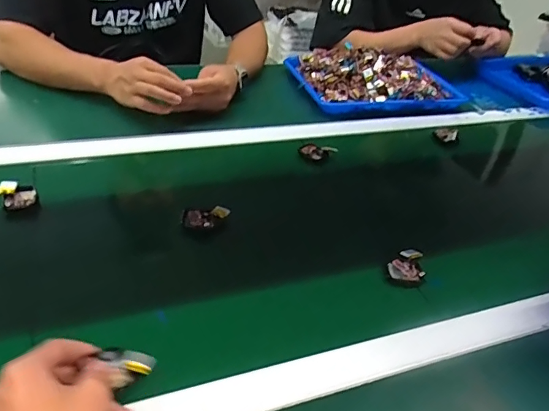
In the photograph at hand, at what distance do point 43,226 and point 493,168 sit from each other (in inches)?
76.09

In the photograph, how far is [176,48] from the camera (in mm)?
1056

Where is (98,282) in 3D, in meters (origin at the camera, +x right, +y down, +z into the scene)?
(-0.317, 0.140, 0.862)

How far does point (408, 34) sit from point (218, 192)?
2.086ft

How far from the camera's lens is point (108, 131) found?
82.5 cm

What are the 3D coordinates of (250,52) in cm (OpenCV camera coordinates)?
(-5.0, -32.2, 100.5)

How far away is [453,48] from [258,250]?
644mm

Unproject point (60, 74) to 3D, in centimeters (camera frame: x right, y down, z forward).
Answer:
(-36.8, -22.6, 82.0)

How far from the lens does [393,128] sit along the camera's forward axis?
2.918ft

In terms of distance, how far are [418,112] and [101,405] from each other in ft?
2.593

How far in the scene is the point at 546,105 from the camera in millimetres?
981

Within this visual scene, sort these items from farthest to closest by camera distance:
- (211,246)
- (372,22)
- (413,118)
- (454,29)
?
(372,22) → (454,29) → (413,118) → (211,246)

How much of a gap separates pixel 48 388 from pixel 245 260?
0.474 m

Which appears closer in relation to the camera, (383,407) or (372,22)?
(383,407)

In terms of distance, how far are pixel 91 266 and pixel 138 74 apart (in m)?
0.356

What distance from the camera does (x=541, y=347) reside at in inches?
19.28

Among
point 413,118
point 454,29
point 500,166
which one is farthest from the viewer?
point 500,166

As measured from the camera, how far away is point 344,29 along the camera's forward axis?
1198 millimetres

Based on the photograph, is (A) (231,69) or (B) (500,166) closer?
(A) (231,69)

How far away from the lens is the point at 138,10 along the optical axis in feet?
3.219

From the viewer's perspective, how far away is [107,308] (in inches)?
34.21

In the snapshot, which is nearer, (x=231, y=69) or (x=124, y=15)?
(x=231, y=69)

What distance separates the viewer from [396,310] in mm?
554
